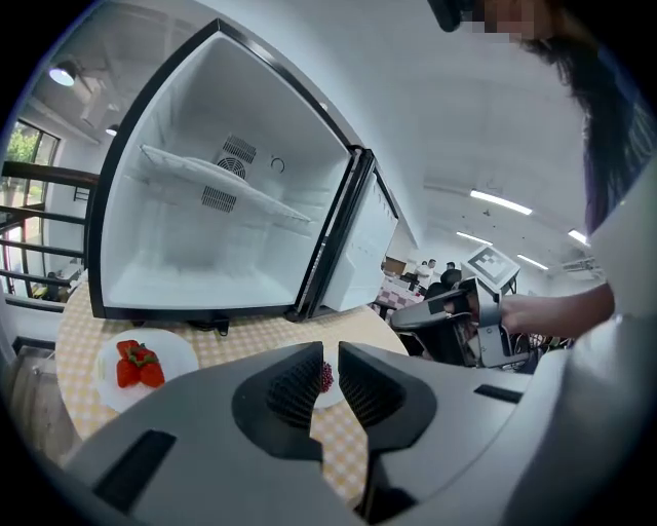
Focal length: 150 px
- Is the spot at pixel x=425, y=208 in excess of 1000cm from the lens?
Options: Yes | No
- No
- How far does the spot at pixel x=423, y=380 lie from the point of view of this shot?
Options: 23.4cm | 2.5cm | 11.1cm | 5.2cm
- 5.2cm
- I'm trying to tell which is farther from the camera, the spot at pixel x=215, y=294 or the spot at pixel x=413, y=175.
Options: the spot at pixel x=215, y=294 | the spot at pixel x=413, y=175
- the spot at pixel x=413, y=175
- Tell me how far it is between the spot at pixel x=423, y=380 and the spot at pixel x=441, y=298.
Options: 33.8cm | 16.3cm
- 16.3cm
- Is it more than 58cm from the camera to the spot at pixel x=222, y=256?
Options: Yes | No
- No
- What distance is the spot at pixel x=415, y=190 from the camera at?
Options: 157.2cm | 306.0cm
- 306.0cm
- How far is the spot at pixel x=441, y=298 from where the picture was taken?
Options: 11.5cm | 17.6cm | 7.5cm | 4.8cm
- 17.6cm
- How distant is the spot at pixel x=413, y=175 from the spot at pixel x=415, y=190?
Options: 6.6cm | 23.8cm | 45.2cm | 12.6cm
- 45.2cm
